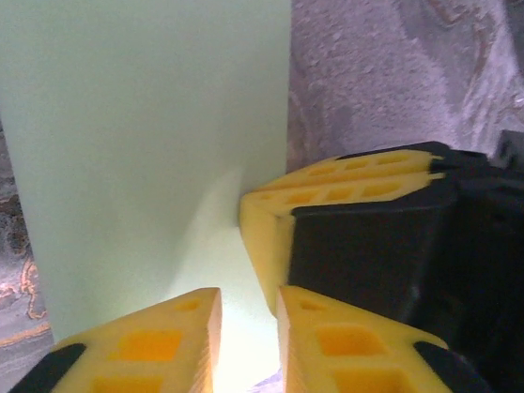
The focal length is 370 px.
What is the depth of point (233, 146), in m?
0.124
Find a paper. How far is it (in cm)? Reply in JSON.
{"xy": [135, 102], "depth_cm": 10.3}
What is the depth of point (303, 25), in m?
0.125
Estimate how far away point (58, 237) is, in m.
0.102
